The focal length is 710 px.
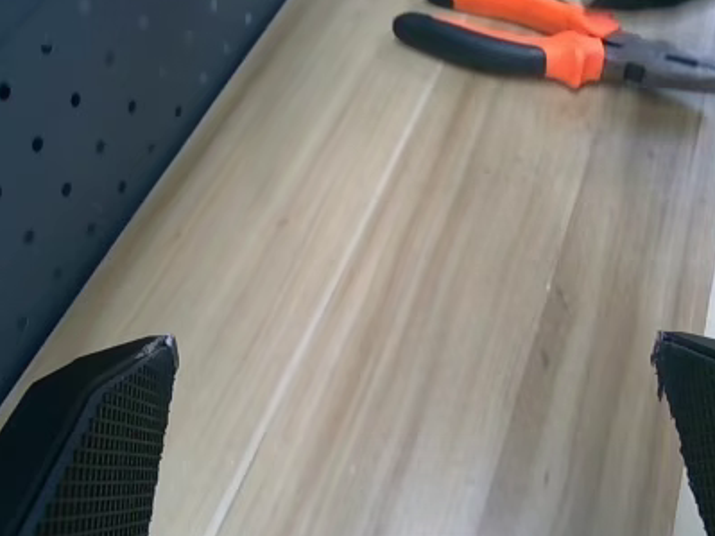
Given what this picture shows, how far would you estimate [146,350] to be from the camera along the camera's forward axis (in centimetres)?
9.3

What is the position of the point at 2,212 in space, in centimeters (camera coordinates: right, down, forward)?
(-12.1, -1.9, 24.3)

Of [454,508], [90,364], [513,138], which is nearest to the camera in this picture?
[90,364]

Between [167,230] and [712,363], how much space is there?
234 millimetres

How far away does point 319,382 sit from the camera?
0.798 feet

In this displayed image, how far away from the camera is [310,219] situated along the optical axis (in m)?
0.283

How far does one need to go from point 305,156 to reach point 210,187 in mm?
42

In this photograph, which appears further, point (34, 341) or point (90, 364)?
point (34, 341)

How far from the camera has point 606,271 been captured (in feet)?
0.866

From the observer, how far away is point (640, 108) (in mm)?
311

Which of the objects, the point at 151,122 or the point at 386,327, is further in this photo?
the point at 151,122

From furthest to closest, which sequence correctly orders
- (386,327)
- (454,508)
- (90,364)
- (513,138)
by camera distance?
(513,138), (386,327), (454,508), (90,364)

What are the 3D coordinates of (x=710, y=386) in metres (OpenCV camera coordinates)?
(0.045, 0.015, 0.090)

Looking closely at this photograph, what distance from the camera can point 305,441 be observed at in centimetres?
23.2

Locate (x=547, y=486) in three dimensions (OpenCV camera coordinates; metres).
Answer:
(0.060, 0.069, 0.221)

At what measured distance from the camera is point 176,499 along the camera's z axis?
0.224 meters

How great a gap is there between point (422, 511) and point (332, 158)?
0.151 m

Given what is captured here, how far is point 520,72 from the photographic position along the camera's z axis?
318mm

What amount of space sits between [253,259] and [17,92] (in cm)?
9.9

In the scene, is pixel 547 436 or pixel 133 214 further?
pixel 133 214

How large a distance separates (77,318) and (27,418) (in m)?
0.206

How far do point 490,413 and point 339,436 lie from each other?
0.166 ft

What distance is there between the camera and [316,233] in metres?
0.279
